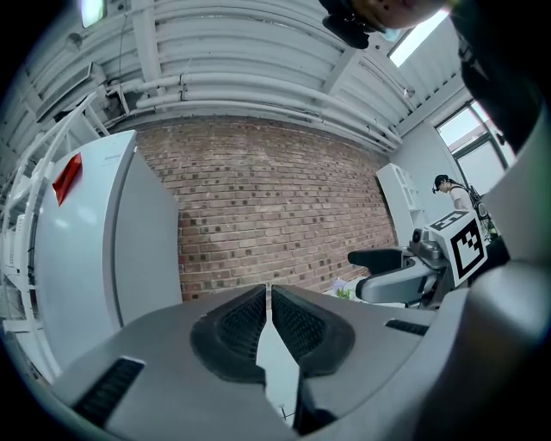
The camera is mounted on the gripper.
estimated 3D distance, pixel x=264, y=245 to pixel x=271, y=139: 995mm
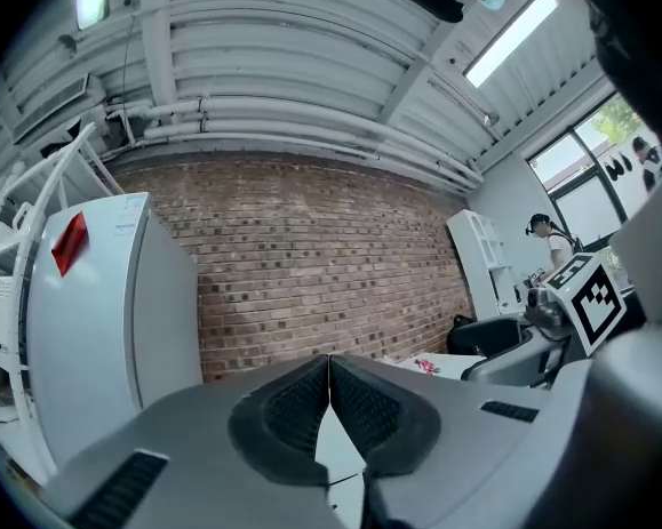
estimated 3D distance, pixel x=448, y=245 to pixel x=220, y=280: 2098mm
